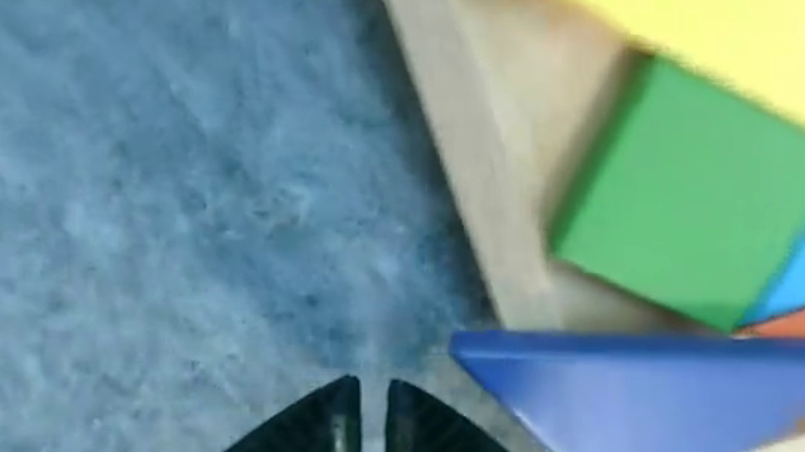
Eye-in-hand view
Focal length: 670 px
How much jaw opening does the green square require in centimeters?
Answer:
3.6
Could you estimate how far the green square is from the camera in centimeters?
Answer:
10.8
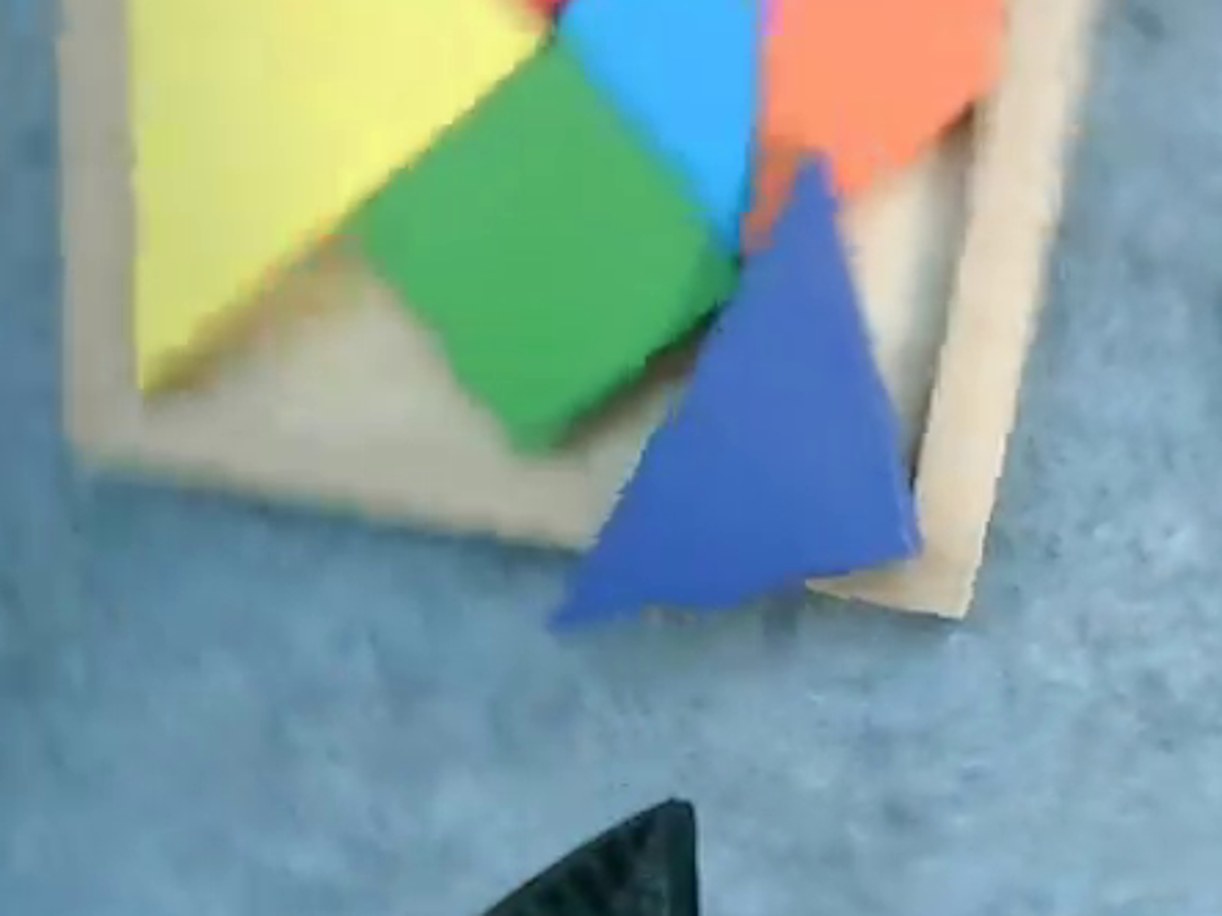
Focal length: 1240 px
Could you estimate how far the light blue triangle located at 666,28 is from the camera in centimeters?
Answer:
14.3
